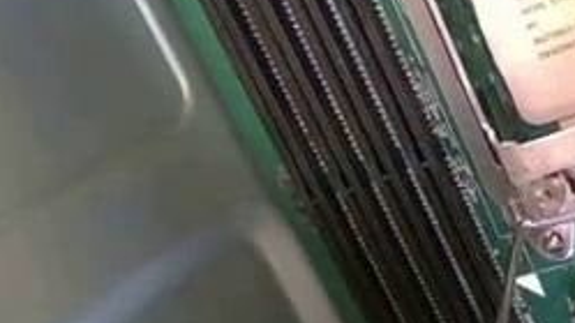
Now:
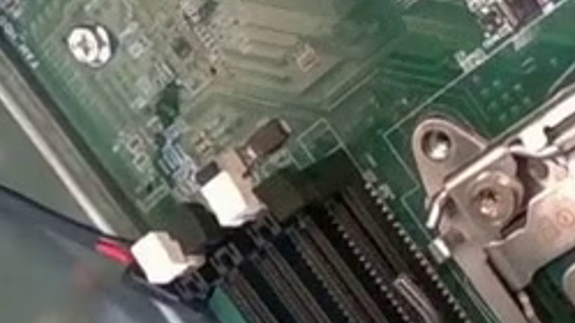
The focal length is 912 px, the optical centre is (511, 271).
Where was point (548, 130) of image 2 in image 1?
out of view
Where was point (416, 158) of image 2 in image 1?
out of view
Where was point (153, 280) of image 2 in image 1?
out of view
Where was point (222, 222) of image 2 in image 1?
out of view
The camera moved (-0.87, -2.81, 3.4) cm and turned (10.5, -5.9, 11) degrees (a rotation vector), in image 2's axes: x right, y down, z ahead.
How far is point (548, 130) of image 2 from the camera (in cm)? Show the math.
In image 1: out of view, so can't triangulate
Estimated depth ≈ 14.4 cm
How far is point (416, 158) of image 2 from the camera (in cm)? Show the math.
In image 1: out of view, so can't triangulate
Estimated depth ≈ 15.9 cm
